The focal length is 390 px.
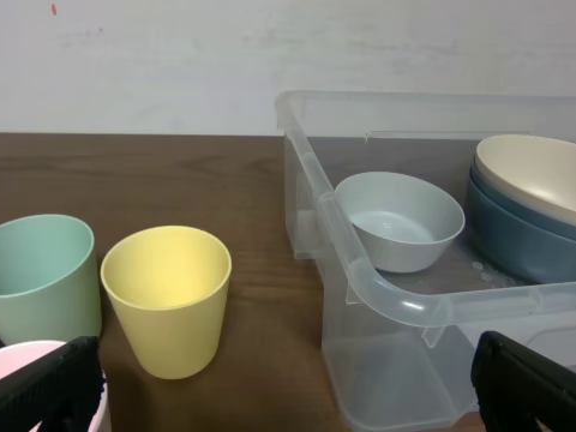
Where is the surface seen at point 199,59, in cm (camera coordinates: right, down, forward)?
(-12.1, -21.4, 53.0)

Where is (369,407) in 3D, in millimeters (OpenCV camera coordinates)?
(46, 109, 222)

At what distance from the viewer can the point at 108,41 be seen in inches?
19.81

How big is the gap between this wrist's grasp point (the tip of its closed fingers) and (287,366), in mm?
196

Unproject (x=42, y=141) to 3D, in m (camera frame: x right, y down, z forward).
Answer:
(-0.348, -0.106, 0.540)

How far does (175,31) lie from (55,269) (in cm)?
36.4

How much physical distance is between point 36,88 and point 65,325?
431mm

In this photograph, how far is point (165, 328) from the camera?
0.218 m

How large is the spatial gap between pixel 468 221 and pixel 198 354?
281 millimetres

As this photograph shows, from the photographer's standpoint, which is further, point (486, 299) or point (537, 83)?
point (537, 83)

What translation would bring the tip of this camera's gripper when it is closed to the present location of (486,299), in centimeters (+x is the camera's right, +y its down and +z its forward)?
(8.5, 0.0, 6.6)

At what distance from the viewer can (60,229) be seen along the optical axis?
26.5 centimetres

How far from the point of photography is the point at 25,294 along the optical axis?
20.7cm

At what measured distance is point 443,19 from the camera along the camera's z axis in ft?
1.759

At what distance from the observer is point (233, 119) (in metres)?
0.583

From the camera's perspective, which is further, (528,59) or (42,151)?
(528,59)

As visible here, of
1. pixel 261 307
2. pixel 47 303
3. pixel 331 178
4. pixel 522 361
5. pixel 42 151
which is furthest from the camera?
pixel 42 151

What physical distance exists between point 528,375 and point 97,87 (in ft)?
1.949

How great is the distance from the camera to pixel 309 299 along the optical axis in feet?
1.089

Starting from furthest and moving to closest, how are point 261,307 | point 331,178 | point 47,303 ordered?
1. point 331,178
2. point 261,307
3. point 47,303

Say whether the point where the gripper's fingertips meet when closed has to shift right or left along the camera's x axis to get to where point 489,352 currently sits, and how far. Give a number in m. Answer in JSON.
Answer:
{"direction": "right", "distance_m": 0.045}

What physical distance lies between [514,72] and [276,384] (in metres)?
0.582

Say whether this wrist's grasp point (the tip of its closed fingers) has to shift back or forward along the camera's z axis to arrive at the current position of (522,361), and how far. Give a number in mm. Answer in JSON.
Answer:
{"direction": "back", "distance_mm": 23}

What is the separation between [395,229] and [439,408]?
0.199m

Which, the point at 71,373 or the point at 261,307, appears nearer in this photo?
the point at 71,373

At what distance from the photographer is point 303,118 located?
1.205ft

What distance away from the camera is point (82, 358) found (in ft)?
0.282
